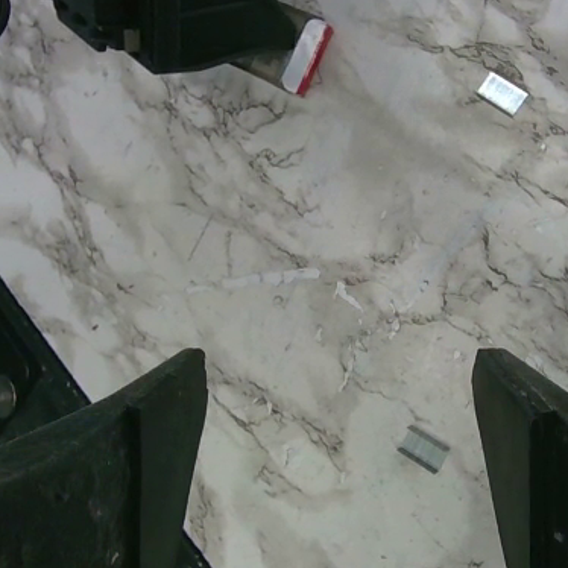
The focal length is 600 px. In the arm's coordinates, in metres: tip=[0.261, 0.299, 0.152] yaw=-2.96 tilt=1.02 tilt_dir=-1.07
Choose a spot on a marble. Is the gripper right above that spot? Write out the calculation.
Marble: pixel (353, 236)
Going straight down, the gripper lands at: (483, 341)
Gap right in the image ≈ -0.065 m
Gap up in the image ≈ 0.053 m
Image right, in the arm's axes = (cos(yaw), sin(yaw)) = (cos(-2.96), sin(-2.96)) = (-0.984, -0.181)
Image up, in the arm's axes = (-sin(yaw), cos(yaw)) = (0.181, -0.984)
Move = gap right × image right + gap up × image up = -0.065 × (-0.984, -0.181) + 0.053 × (0.181, -0.984) = (0.074, -0.040) m
Target = tip + move = (0.261, 0.299) + (0.074, -0.040) = (0.335, 0.259) m
Distance to move = √(0.074² + (-0.040)²) = 0.084 m
Lined up (within 0.02 m)? 0.084 ≥ 0.02, so no
